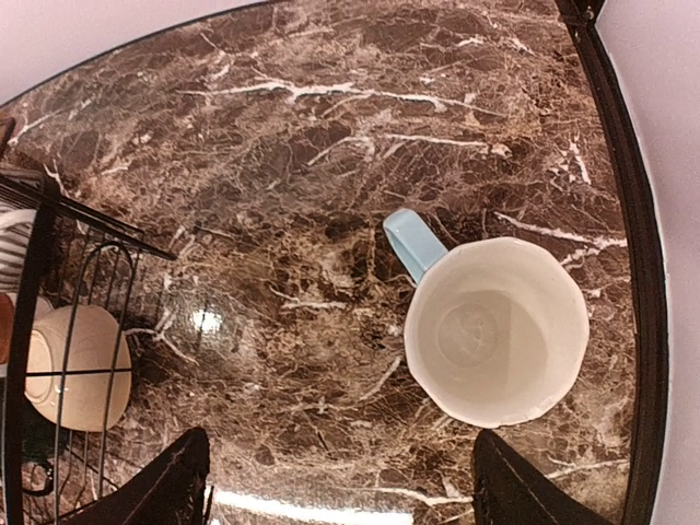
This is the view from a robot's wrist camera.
[INFO] the surface at (353,351) depth: 266 mm
[INFO] sensor-to-surface at (620,440) distance: 211 mm
[INFO] the surface at (54,411) range from camera: 217 mm
[INFO] depth at the surface at (453,141): 284 mm
[INFO] nearer the camera, the surface at (258,97) or the surface at (283,301): the surface at (283,301)
[INFO] the surface at (365,255) observed depth: 279 mm
[INFO] Distance (the surface at (620,440), the surface at (353,351)): 226 mm
